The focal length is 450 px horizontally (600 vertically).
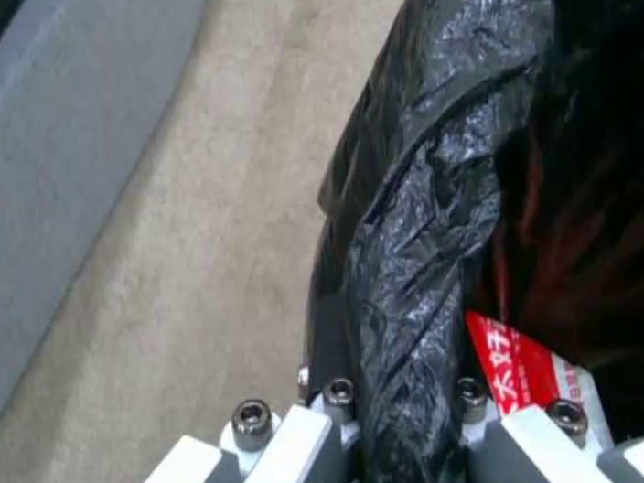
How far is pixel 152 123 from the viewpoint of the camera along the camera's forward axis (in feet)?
1.894

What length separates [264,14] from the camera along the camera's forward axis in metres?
0.680

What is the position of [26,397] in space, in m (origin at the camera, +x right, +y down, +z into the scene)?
(-0.300, 0.119, 0.457)

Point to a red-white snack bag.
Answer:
(520,369)

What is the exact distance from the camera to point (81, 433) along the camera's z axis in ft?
1.437

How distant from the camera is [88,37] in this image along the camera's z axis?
1.467 feet

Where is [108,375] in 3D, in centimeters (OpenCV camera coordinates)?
(-21.9, 10.3, 46.1)

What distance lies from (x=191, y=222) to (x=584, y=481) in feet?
1.660

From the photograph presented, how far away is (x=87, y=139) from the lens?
1.540 ft

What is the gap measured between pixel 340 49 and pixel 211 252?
0.289 meters

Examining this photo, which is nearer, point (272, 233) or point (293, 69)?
point (272, 233)

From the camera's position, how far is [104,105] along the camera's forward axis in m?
0.484

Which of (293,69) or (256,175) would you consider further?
(293,69)

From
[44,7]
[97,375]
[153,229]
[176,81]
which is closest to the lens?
[44,7]

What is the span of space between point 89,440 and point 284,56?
0.433 metres

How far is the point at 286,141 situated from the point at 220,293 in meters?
0.173

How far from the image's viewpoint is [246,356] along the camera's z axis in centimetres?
46.0

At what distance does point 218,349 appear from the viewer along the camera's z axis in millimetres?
465
